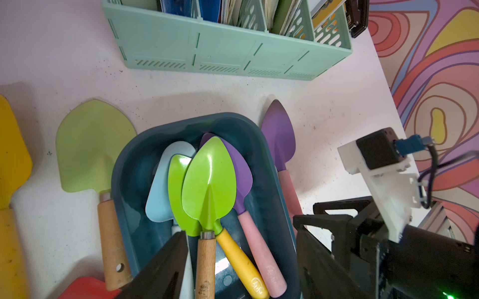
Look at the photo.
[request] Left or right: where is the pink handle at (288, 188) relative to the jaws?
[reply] right
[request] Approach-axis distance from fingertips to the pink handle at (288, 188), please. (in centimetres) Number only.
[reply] 15.5
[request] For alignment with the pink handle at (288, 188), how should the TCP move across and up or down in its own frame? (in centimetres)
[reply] 8.0 right, 9.4 down
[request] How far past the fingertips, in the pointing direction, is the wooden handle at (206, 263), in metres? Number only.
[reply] 0.055
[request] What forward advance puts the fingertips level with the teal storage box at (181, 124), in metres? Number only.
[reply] 0.105
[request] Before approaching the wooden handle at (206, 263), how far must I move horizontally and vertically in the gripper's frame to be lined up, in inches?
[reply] 1.5 left, 4.5 down
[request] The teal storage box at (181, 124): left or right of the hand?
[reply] left
